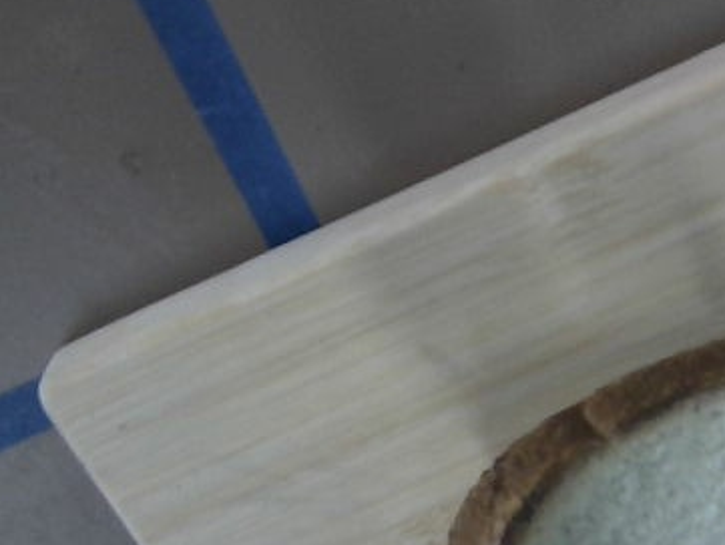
[request] Estimate how far from the lens the point at (380,459) is.
(A) 16.6 centimeters (B) 8.0 centimeters (C) 34.6 centimeters (D) 72.0 centimeters
[reply] (A)
[request] What's the 3D distance the point at (372,198) to the point at (390,467)?
(A) 3.1 centimeters (B) 7.5 centimeters (C) 2.0 centimeters (D) 4.8 centimeters
[reply] (D)
[request] Depth of the point at (362,258) from the viewer?
(A) 32.7 centimeters (B) 15.5 centimeters
[reply] (B)
[request] Is the point at (211,288) nearer than 8.9 centimeters to the camera or not?
(A) Yes (B) No
[reply] (B)
